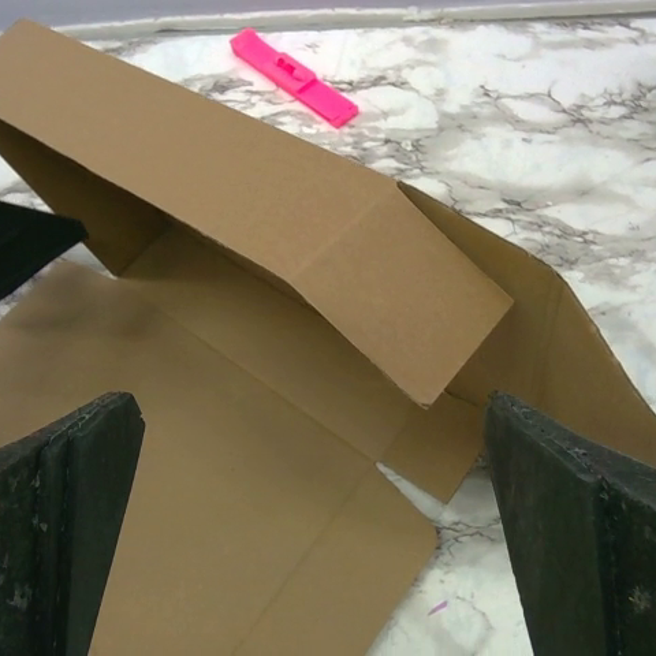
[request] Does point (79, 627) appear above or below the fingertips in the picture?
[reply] below
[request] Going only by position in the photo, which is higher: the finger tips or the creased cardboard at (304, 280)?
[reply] the creased cardboard at (304, 280)
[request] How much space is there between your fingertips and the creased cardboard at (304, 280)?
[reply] 2 inches
